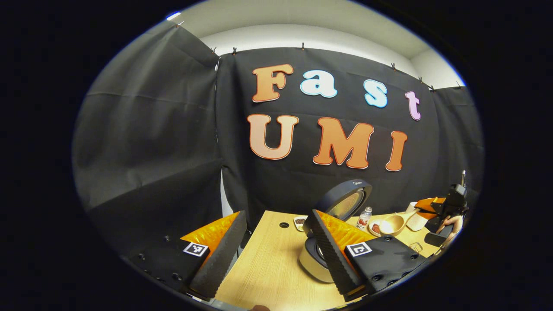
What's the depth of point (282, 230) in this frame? 65.3 cm
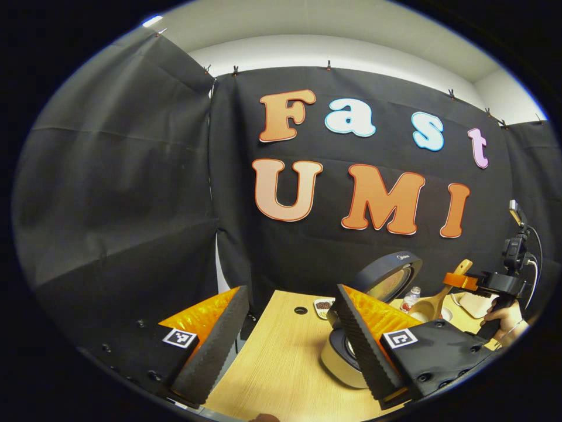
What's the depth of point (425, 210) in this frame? 65.6 cm
